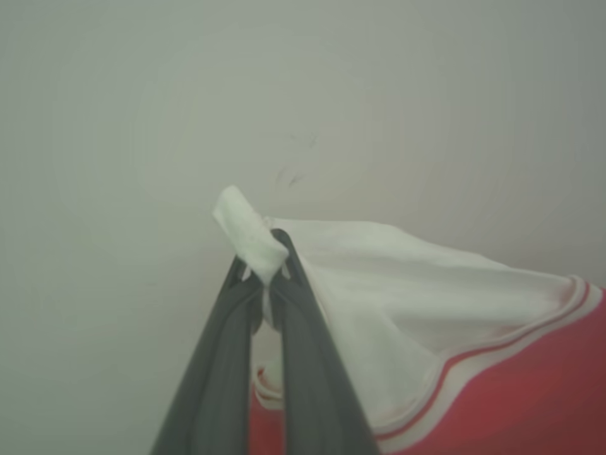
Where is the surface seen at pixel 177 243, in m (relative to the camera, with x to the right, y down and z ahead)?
(-0.111, 0.014, 0.266)

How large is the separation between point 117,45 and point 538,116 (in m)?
0.363

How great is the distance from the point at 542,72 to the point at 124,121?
1.182 ft

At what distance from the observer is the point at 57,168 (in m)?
0.227

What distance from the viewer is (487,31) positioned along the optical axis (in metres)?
0.258

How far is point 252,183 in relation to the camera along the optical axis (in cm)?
25.3

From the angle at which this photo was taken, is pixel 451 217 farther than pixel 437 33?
Yes

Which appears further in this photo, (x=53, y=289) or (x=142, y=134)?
(x=53, y=289)

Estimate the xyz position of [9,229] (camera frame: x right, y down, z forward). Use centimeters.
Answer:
(-25.1, 0.2, 23.9)

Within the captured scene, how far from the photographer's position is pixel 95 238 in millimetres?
252

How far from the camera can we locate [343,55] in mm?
234

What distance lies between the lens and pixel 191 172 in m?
0.243

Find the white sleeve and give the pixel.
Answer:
[380, 284]

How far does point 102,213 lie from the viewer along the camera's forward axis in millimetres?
245

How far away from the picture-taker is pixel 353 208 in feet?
0.896

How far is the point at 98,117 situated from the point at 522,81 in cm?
35.8

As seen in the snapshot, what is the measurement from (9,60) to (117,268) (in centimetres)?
17.8

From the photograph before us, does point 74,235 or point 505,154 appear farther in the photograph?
point 505,154
